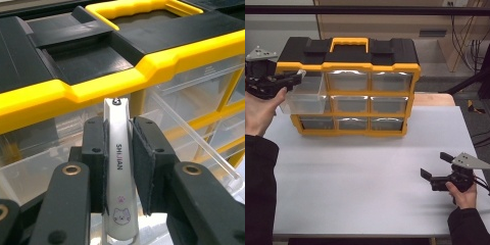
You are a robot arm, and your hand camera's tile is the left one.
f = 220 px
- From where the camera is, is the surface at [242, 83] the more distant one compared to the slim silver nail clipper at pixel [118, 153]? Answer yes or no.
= yes
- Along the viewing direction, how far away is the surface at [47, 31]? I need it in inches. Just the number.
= 7.8
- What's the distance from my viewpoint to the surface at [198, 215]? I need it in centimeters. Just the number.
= 5.7
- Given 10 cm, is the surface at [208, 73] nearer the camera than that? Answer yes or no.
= no
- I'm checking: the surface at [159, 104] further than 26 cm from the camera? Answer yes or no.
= no
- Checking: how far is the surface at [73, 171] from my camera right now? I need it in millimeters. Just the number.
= 71
